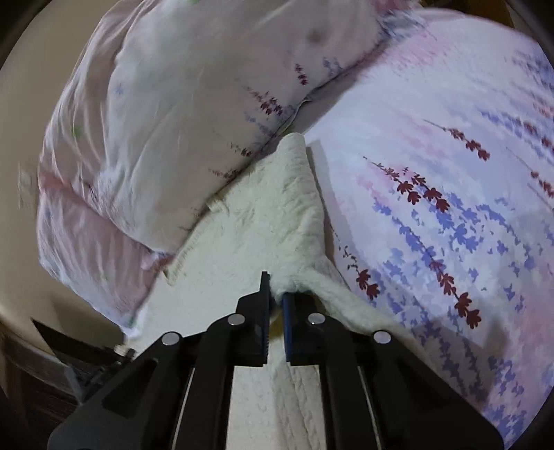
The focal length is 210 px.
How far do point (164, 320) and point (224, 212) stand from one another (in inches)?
8.02

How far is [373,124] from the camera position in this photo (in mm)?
154

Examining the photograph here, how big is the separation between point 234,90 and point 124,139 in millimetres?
142

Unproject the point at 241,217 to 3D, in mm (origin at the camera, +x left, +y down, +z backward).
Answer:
(37, -9, -223)

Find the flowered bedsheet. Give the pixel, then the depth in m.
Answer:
(450, 208), 0.089 m

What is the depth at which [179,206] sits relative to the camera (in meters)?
0.268

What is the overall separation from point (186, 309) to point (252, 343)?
0.681 ft

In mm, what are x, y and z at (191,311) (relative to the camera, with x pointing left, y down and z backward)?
(101, 101, -227)

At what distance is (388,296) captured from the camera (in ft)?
0.328

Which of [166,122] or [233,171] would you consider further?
[233,171]

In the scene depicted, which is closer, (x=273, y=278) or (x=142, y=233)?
(x=273, y=278)

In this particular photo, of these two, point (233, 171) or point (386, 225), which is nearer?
point (386, 225)

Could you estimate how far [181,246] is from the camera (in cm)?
33.5

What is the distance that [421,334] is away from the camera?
7.7 centimetres

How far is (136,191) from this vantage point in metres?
0.235

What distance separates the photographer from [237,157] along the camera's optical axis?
0.243m

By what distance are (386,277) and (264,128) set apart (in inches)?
7.98

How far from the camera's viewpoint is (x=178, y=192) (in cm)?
24.9
